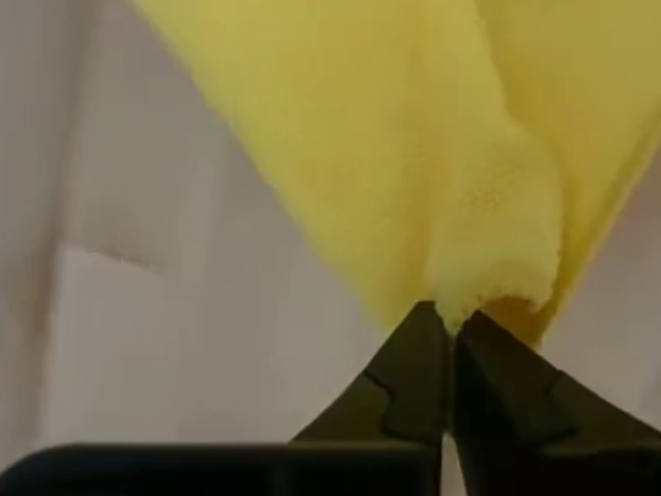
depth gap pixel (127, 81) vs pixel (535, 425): 11.1 cm
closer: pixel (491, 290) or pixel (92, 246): pixel (491, 290)
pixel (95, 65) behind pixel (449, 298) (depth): 7.0 cm
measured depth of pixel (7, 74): 18.1 cm
